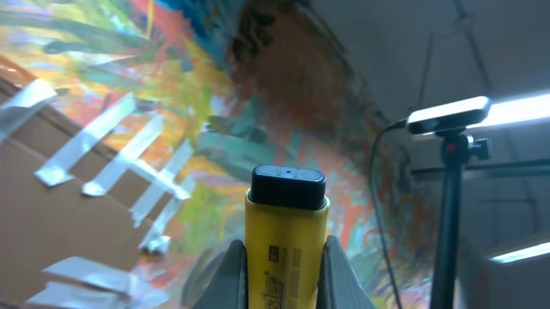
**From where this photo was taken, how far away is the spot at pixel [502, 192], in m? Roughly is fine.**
2.41 m.

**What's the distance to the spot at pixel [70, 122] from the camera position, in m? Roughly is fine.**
Approximately 0.76 m.

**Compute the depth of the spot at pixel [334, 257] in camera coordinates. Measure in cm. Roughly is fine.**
8 cm from the camera.

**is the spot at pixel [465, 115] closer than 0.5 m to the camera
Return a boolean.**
True

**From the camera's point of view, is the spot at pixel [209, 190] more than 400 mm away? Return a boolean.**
True

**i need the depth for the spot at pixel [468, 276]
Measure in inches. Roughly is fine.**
About 106 in from the camera.

